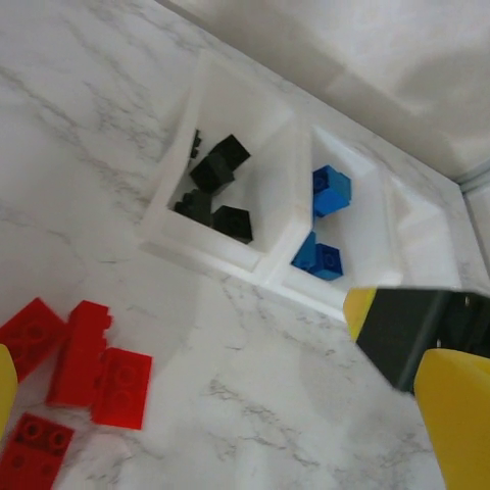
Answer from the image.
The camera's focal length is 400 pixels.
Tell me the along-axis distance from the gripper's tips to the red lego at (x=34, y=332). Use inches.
around 4.6 in
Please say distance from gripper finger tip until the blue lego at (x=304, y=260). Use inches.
around 12.2 in
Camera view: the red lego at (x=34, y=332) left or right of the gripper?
left
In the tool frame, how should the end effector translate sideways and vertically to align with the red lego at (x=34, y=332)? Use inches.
left: 4.4 in, down: 3.8 in
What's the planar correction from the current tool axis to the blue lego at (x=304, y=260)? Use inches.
right: 3.4 in, down: 5.3 in
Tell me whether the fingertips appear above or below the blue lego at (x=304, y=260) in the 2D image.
below
